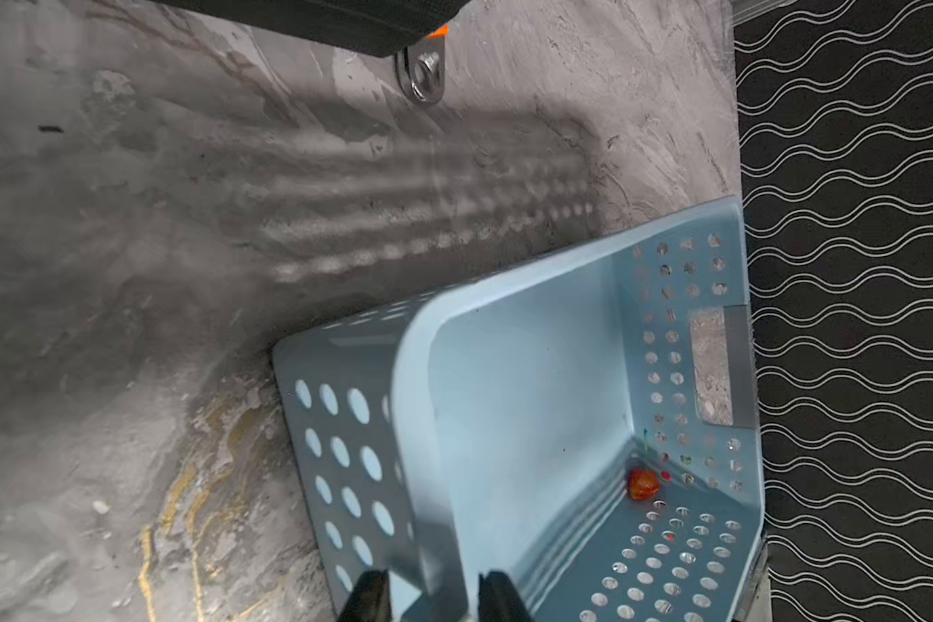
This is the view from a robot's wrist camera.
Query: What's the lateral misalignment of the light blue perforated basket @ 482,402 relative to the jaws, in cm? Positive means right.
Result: +2.0
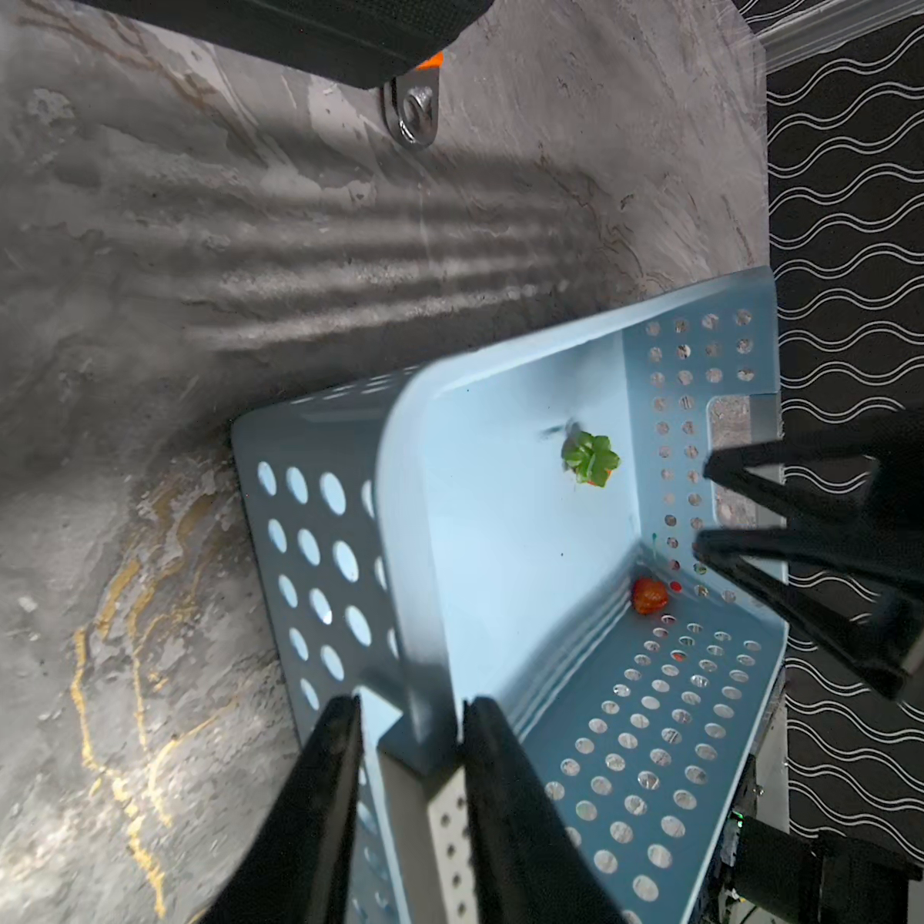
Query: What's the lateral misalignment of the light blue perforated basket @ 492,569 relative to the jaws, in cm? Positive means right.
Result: +3.3
